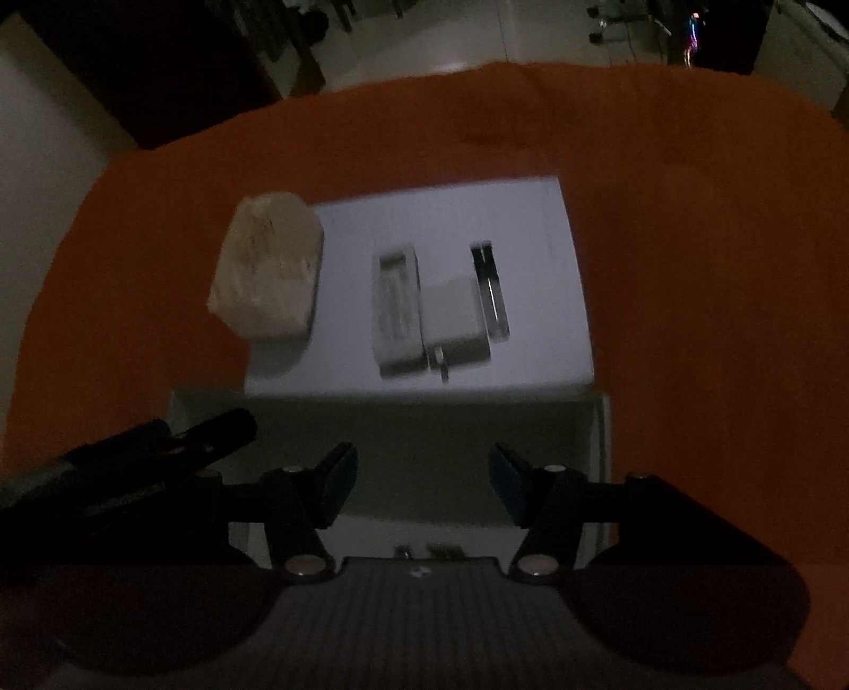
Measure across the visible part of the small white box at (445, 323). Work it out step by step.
Physical size ≈ 5.9 cm
Endpoints: (422, 328), (483, 316)
Size in pixels = √((483 - 422)² + (328 - 316)²) = 62 px
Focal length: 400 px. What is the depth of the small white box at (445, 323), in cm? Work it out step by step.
Distance from the camera = focal length × physical size / size in pixels = 400 × 5.9 / 62 = 38.1 cm
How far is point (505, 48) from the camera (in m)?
1.288
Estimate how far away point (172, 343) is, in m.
0.510
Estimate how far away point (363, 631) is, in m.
0.042
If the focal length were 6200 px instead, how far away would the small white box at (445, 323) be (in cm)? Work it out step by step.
Distance from the camera = focal length × physical size / size in pixels = 6200 × 5.9 / 62 = 590.0 cm
